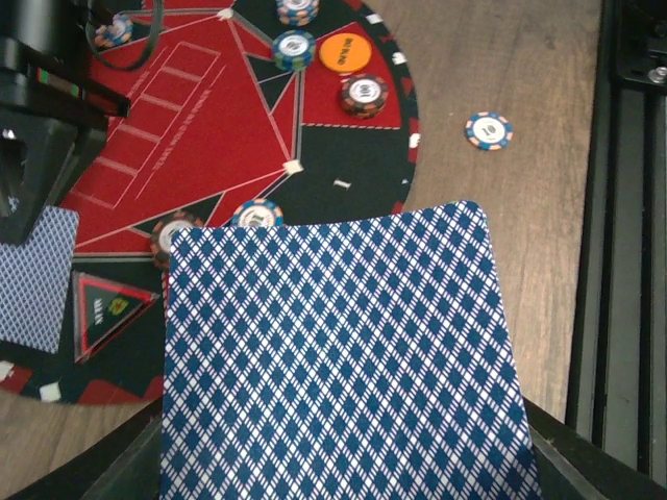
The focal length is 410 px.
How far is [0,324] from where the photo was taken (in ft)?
0.77

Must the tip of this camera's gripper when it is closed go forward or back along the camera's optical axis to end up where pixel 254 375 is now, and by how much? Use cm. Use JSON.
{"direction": "back", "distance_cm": 2.5}

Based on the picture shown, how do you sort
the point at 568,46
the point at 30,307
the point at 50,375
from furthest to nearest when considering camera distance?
the point at 568,46 → the point at 50,375 → the point at 30,307

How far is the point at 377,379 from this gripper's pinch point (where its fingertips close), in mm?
31

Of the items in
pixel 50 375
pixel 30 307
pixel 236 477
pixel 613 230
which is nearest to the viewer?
pixel 236 477

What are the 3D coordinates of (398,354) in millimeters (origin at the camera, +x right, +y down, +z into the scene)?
(10, 17, 69)

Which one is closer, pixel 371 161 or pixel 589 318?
pixel 589 318

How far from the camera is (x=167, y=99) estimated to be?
38.0cm

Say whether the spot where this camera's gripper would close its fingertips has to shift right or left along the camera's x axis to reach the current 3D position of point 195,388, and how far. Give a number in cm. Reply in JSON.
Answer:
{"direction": "left", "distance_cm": 2.5}

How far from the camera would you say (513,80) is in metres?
0.38

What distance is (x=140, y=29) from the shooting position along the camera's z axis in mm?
414

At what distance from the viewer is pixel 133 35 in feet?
1.35

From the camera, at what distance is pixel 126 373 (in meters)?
0.29

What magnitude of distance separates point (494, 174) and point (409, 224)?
11.79 inches

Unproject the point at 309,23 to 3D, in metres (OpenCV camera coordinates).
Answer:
(-0.029, -0.234, 0.411)

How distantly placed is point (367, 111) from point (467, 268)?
1.022ft

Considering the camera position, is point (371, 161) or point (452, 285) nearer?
point (452, 285)

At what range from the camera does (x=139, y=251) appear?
0.32m

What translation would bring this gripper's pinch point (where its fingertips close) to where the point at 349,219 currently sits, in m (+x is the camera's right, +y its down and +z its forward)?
(0.009, -0.062, 0.235)

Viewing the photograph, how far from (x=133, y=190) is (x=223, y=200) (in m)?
0.08

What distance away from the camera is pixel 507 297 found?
30.7cm

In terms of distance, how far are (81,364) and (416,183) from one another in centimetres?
29.2

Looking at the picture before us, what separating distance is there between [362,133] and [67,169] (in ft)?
0.74

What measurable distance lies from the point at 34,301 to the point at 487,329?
0.26 metres

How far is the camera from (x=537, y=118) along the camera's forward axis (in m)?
0.37

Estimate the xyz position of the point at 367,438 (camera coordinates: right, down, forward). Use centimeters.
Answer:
(0.5, 2.9, 6.4)
